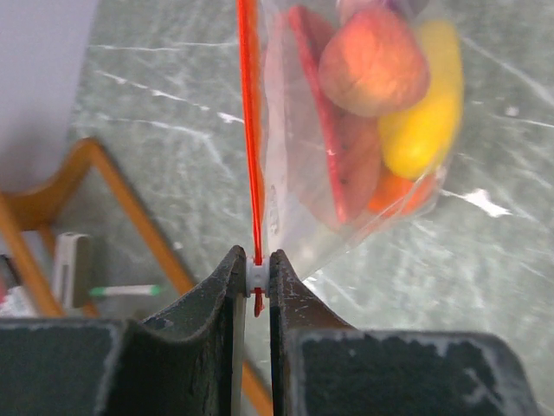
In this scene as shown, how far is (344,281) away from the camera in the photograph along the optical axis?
15.51 inches

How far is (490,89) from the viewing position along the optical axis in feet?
1.088

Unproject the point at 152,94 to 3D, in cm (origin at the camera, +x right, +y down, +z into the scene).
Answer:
(-16.8, -15.4, 50.6)

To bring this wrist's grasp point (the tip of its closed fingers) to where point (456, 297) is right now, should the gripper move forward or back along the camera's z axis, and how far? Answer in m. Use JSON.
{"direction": "forward", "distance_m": 0.198}

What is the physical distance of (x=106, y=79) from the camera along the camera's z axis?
544 mm

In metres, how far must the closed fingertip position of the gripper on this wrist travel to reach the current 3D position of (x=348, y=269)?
0.260

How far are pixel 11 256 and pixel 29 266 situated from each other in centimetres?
3.2

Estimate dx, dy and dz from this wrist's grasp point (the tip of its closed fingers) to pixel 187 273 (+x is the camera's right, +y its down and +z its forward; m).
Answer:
(-0.110, 0.067, 0.336)

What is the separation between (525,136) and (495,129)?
2.4 centimetres

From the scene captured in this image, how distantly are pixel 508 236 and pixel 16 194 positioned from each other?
596mm

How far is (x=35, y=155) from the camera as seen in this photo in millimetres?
569

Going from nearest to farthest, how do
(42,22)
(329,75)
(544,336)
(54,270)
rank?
(329,75) < (544,336) < (42,22) < (54,270)

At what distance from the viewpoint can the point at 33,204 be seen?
1.780 feet

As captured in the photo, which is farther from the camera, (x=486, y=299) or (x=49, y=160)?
(x=49, y=160)

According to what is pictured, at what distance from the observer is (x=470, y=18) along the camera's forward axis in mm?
337

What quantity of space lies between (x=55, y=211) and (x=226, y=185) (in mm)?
314

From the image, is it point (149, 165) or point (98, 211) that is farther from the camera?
point (98, 211)

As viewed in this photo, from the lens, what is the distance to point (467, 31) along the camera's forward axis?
1.109ft

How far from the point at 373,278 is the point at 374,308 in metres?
0.031

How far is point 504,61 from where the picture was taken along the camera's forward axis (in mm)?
326

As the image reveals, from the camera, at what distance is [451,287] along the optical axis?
349mm

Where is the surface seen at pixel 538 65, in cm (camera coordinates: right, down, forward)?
(22.3, -12.1, 31.5)

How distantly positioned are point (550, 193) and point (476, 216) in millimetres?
59

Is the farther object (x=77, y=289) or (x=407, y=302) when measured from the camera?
(x=77, y=289)

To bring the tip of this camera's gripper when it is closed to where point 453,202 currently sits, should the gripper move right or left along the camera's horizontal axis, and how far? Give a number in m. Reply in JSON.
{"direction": "right", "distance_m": 0.171}

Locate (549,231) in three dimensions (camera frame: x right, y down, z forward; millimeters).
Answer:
(231, 20, 314)

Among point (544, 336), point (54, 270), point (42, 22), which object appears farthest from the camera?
point (54, 270)
